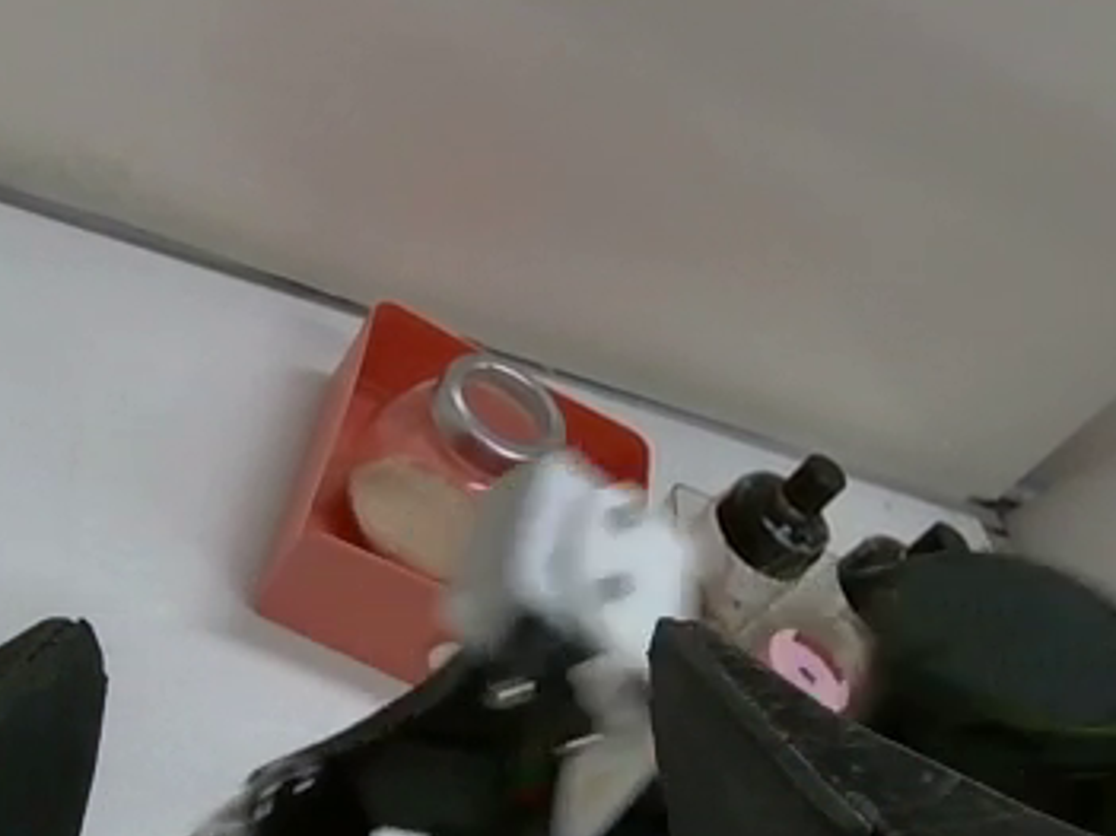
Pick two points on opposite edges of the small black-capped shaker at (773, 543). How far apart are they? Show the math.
True size ≈ 5.9 cm
Edges: (719, 497), (806, 571)
Size in the image = √((806 − 719)² + (571 − 497)²) = 114 px
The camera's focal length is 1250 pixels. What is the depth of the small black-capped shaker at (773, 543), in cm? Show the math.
Depth = focal length × true size / size in the image = 1250 × 5.9 / 114 = 64.7 cm
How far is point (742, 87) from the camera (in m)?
0.710
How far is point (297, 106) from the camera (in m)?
0.686
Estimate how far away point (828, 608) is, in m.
0.677
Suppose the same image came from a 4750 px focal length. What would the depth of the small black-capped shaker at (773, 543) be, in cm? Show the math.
Depth = focal length × true size / size in the image = 4750 × 5.9 / 114 = 245.8 cm
